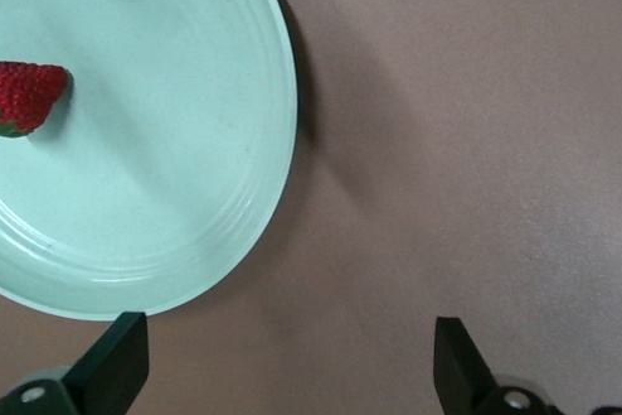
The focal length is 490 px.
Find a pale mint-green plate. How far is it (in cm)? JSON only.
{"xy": [144, 191], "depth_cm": 22.6}
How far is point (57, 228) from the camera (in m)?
0.237
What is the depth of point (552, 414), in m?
0.102
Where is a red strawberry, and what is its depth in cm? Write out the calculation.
Position in the image: (11, 96)
Edges: (10, 136), (18, 62)
Apparent span = √((18 - 10)² + (136 - 62)²) = 74 px
True span ≈ 3.2 cm
Distance = focal length · true span / apparent span = 490 · 3.2 / 74 = 21.2 cm
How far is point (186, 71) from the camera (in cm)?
21.1
